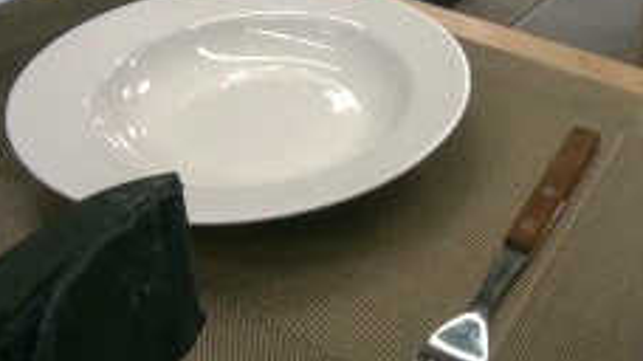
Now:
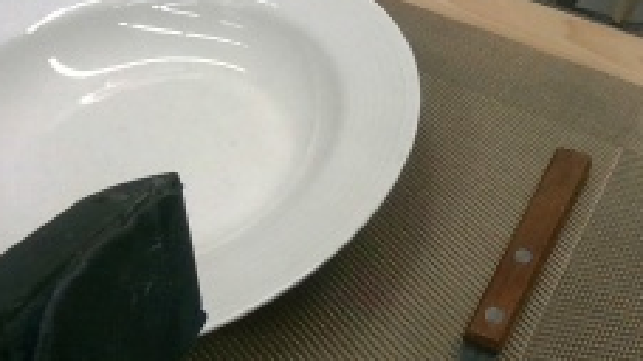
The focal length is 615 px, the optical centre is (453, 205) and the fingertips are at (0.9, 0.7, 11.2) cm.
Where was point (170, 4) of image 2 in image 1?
[286, 19]
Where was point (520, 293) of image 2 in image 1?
[547, 213]
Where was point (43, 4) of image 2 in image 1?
[195, 12]
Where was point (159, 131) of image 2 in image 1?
[271, 103]
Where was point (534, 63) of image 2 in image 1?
[553, 76]
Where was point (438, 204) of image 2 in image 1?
[482, 163]
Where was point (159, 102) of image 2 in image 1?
[274, 85]
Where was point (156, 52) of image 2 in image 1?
[274, 51]
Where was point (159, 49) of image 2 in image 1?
[276, 49]
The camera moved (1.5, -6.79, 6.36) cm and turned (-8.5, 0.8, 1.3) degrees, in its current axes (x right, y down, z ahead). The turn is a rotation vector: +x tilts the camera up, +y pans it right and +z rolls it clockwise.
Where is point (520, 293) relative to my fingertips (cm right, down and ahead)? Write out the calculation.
Same point in image 1: (547, 213)
Lens distortion: small
With the camera's turn undone = (547, 213) rotated by (8.5, -0.8, -1.3) degrees = (538, 119)
Disparity in y = 119 - 293 = -174 px
Pixels from centre = 119 - 205 = -86 px
Depth = (focal length * move down - pixels from centre * move ahead) / disparity = (615 * (-6.79) - (-86) * 6.36) / (-174) = (-4175.85 - (-546.96)) / (-174) = -3628.89 / (-174) = 20.9 cm
Right of the camera = (x - centre x) * depth / focal length = (520 - 453) * 20.9 / 615 = 2.3 cm
Down from the camera = (y - centre y) * depth / focal length = (293 - 205) * 20.9 / 615 = 3.0 cm
Offset = (right, down, depth) - fingertips = (2.3, 3.0, 20.9) - (0.9, 0.7, 11.2) = (1.4, 2.3, 9.7) cm
Would closing now pinch that exact spot? no
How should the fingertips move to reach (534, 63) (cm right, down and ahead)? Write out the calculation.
Same point in image 1: (553, 76)
Lens distortion: small
With the camera's turn undone = (553, 76) rotated by (8.5, -0.8, -1.3) degrees = (544, -25)
Disparity in y = -25 - 63 = -88 px
Pixels from centre = -25 - 205 = -230 px
Depth = (focal length * move down - pixels from centre * move ahead) / disparity = (615 * (-6.79) - (-230) * 6.36) / (-88) = (-4175.85 - (-1462.8)) / (-88) = -2713.05 / (-88) = 30.8 cm
Right of the camera = (x - centre x) * depth / focal length = (534 - 453) * 30.8 / 615 = 4.1 cm
Down from the camera = (y - centre y) * depth / focal length = (63 - 205) * 30.8 / 615 = -7.1 cm
Offset = (right, down, depth) - fingertips = (4.1, -7.1, 30.8) - (0.9, 0.7, 11.2) = (3.2, -7.8, 19.6) cm
Would closing now pinch that exact spot? no
